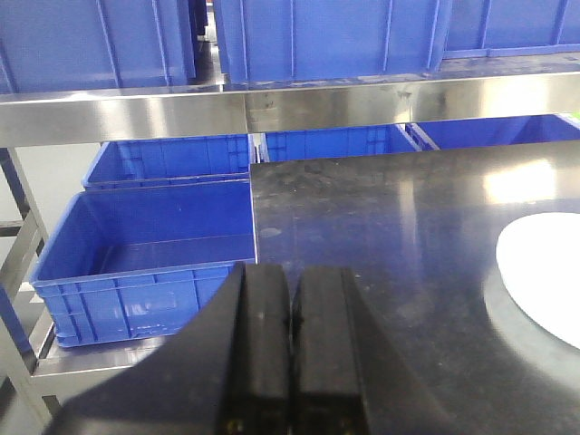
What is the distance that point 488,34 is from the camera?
0.724m

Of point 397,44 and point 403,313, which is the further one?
point 397,44

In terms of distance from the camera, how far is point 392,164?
0.599 m

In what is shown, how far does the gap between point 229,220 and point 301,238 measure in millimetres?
678

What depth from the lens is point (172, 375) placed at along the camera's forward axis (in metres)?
0.069

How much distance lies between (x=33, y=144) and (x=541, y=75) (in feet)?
2.150

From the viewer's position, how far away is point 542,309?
37.1cm

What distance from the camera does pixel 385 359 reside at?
0.261 ft

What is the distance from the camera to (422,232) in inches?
18.48

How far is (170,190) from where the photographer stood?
107.4 centimetres

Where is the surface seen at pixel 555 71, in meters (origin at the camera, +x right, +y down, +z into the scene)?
(0.369, -0.170, 0.596)

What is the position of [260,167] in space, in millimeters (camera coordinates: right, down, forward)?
(-24, -43, 604)

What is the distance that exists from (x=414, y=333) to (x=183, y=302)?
0.576 metres

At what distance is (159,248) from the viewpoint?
1117mm

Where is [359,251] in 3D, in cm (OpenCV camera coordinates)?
(8.1, 5.3, 44.5)

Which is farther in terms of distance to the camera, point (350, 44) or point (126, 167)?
point (126, 167)

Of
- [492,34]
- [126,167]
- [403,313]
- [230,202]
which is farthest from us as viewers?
[126,167]

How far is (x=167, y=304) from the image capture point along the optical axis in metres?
0.846

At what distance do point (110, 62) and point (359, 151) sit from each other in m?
0.961

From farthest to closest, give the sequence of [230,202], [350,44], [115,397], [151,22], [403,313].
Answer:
[230,202] > [350,44] > [151,22] > [403,313] > [115,397]

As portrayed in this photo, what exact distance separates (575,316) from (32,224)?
4.880 feet

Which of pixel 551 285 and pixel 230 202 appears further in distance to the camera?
pixel 230 202

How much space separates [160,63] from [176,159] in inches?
32.76
